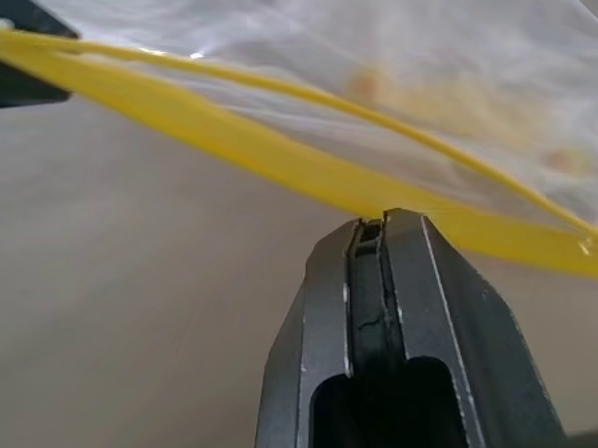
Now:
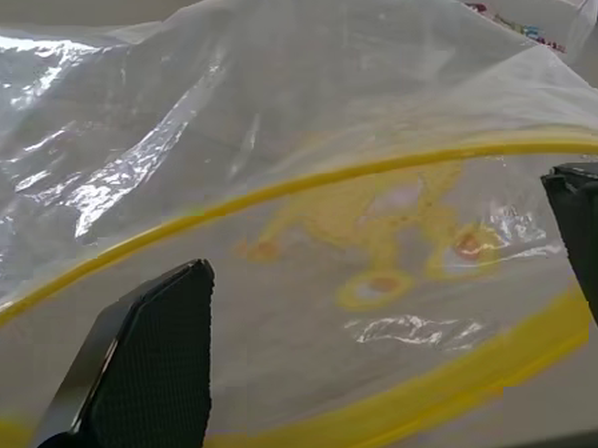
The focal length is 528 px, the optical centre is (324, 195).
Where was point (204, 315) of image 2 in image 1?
on the gripper
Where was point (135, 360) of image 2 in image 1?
on the gripper
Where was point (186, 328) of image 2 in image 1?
on the gripper
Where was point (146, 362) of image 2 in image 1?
on the gripper
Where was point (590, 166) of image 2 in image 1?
on the gripper
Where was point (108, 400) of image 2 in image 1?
on the gripper
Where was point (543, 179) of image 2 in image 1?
on the gripper
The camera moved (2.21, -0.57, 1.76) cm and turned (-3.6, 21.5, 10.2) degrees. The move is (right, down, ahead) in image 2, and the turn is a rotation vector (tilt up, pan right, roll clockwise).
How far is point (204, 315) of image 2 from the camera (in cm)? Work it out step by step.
In image 1: it moves with the camera, so can't triangulate
Depth: about 10.3 cm
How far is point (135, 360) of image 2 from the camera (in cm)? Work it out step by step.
In image 1: it moves with the camera, so can't triangulate
Depth: about 7.5 cm
